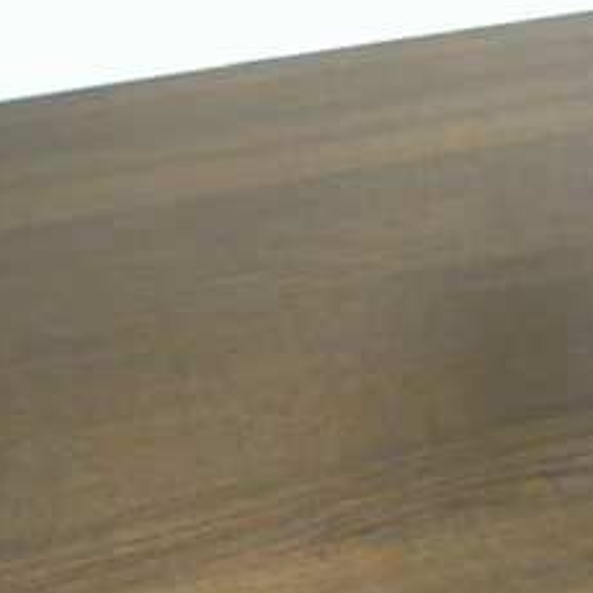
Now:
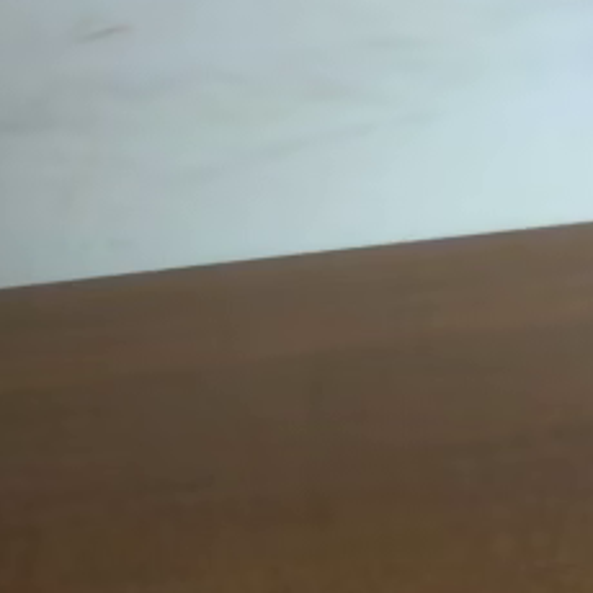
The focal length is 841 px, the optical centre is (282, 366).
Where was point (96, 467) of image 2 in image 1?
[39, 323]
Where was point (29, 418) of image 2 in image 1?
out of view
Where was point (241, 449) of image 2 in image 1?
[155, 302]
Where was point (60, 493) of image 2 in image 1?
[13, 349]
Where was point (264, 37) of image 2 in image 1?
out of view
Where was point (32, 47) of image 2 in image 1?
out of view
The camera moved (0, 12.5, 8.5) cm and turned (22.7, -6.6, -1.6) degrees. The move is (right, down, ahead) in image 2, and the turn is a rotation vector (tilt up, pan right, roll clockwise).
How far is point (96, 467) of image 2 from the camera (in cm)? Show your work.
Match in image 1: (39, 323)
Lens distortion: small
With the camera's turn undone = (39, 323) rotated by (-22.7, 6.6, 1.6) degrees = (128, 659)
Disparity in y = 659 - 467 = 192 px
Pixels from centre = 659 - 366 = 293 px
Depth = (focal length * move down - pixels from centre * move ahead) / disparity = (841 * 12.5 - 293 * 8.5) / 192 = (10512.5 - 2490.5) / 192 = 8022 / 192 = 41.8 cm
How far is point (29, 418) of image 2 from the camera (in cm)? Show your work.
Match in image 1: out of view, so can't triangulate
Estimated depth ~ 46.4 cm
